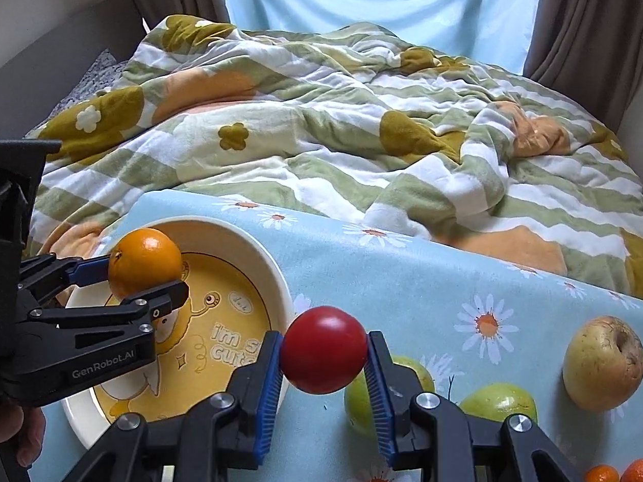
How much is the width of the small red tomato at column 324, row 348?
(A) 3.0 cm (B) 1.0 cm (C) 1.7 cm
A
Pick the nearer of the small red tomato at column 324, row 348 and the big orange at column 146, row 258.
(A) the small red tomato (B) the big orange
A
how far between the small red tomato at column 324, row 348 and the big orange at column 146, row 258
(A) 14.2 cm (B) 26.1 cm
A
